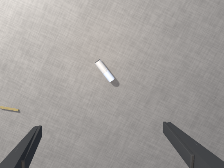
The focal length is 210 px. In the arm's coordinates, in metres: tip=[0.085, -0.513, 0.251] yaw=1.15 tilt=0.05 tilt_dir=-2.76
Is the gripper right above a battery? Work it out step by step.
Battery: at (104, 70)
Spot straight below the gripper: (97, 70)
Offset right in the picture ≈ 0.014 m
Offset up in the picture ≈ 0.002 m
Picture right, in the arm's axes = (cos(yaw), sin(yaw)) = (cos(1.15), sin(1.15)) = (0.408, 0.913)
Picture up, in the arm's axes = (-sin(yaw), cos(yaw)) = (-0.913, 0.408)
Move = offset right × picture right + offset up × picture up = 0.014 × (0.408, 0.913) + 0.002 × (-0.913, 0.408) = (0.004, 0.014) m
Target = tip + move = (0.085, -0.513) + (0.004, 0.014) = (0.089, -0.499) m
Distance to move = √(0.004² + 0.014²) = 0.015 m
Lined up (within 0.02 m)? 0.015 < 0.02, so yes
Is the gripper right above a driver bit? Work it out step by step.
Driver bit: at (9, 108)
Spot straight below the gripper: (97, 70)
Offset right in the picture ≈ -0.189 m
Offset up in the picture ≈ -0.076 m
Picture right, in the arm's axes = (cos(yaw), sin(yaw)) = (cos(1.15), sin(1.15)) = (0.408, 0.913)
Picture up, in the arm's axes = (-sin(yaw), cos(yaw)) = (-0.913, 0.408)
Move = offset right × picture right + offset up × picture up = -0.189 × (0.408, 0.913) + (-0.076) × (-0.913, 0.408) = (-0.008, -0.204) m
Target = tip + move = (0.085, -0.513) + (-0.008, -0.204) = (0.077, -0.717) m
Distance to move = √((-0.008)² + (-0.204)²) = 0.204 m
Lined up (within 0.02 m)? 0.204 ≥ 0.02, so no
